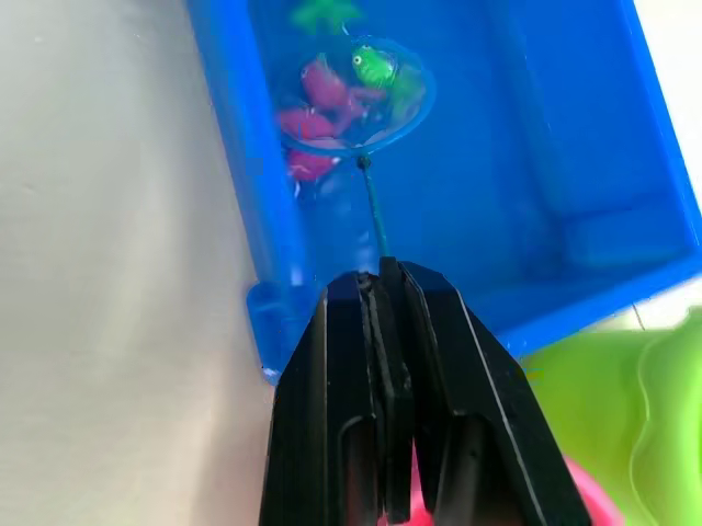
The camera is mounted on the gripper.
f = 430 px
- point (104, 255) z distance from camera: 17.6 cm.
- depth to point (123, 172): 18.4 cm.
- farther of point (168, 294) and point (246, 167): Point (168, 294).
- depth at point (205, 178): 19.5 cm.
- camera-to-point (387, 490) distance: 6.5 cm.
